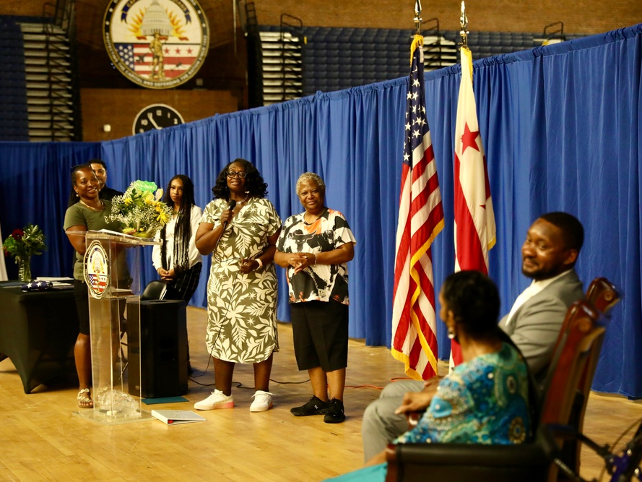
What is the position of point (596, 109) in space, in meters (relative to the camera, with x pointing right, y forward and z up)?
(1.74, 5.53, 0.83)

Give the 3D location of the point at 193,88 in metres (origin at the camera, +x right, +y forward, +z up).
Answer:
(-2.25, 15.36, 2.68)

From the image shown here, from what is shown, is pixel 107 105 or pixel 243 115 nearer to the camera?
pixel 243 115

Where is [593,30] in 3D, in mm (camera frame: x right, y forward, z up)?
(5183, 16697, 4001)

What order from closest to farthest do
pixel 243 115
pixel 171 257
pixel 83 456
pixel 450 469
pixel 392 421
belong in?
pixel 450 469 → pixel 392 421 → pixel 83 456 → pixel 171 257 → pixel 243 115

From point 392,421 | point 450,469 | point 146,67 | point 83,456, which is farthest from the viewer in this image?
point 146,67

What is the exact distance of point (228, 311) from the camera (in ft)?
17.6

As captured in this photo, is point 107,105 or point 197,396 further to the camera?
point 107,105

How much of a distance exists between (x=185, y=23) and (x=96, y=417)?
11.1 m

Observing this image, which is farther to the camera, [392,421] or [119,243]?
[119,243]

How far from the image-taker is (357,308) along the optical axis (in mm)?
8097

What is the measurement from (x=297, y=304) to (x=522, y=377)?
2.68 meters

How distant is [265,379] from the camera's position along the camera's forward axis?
17.9ft

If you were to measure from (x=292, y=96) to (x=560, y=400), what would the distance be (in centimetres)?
1290

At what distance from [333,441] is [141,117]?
11592 millimetres

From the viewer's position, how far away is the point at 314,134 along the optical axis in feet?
29.3

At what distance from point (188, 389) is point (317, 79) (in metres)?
9.72

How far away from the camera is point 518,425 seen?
250 cm

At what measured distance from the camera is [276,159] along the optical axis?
9762 millimetres

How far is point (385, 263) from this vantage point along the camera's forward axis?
7.74 meters

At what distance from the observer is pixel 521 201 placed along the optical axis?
19.9 feet

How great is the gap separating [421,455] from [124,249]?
10.7 feet

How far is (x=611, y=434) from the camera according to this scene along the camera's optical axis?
4.61 m
